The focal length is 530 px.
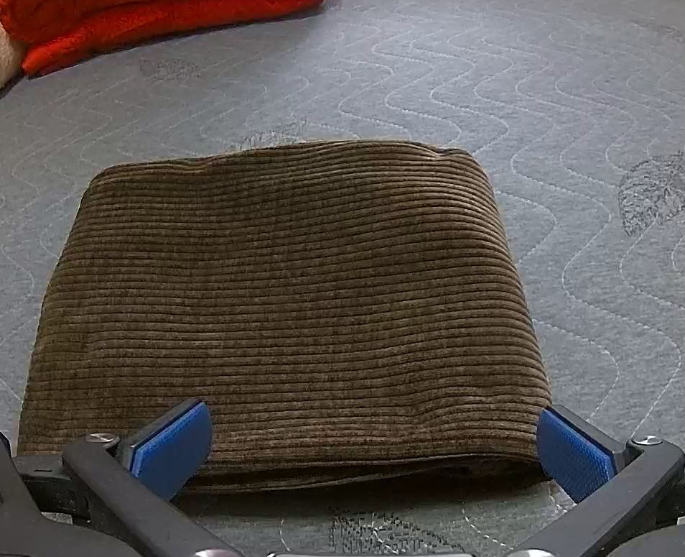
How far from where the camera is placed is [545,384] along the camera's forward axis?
0.28 meters

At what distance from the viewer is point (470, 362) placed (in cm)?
27.4

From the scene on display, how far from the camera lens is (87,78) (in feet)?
2.54

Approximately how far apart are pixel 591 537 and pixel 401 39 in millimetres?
762

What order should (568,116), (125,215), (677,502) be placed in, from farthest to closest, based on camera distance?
(568,116) → (125,215) → (677,502)

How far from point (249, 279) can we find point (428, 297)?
0.11 metres

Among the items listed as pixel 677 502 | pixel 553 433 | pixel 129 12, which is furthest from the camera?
pixel 129 12

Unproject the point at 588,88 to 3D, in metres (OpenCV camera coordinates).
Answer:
(0.302, -0.238, 0.584)

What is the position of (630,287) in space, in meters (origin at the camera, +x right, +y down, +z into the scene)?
(0.222, 0.007, 0.372)

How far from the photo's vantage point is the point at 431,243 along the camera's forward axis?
32.3 centimetres

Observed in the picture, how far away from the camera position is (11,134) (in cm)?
68.1

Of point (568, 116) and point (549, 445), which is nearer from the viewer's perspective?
point (549, 445)

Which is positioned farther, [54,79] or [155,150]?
[54,79]

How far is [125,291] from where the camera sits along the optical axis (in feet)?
1.08

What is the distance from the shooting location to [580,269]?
39.1 cm

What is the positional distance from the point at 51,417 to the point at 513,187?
41.5 centimetres

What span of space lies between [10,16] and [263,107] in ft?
1.90

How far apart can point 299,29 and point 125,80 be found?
284mm

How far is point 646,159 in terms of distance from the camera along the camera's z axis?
478 mm

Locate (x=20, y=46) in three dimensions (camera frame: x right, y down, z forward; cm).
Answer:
(-61.2, -43.7, 80.6)

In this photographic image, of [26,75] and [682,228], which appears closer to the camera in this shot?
[682,228]

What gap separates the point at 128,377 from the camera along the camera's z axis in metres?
0.29

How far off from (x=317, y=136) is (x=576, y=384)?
1.201 ft
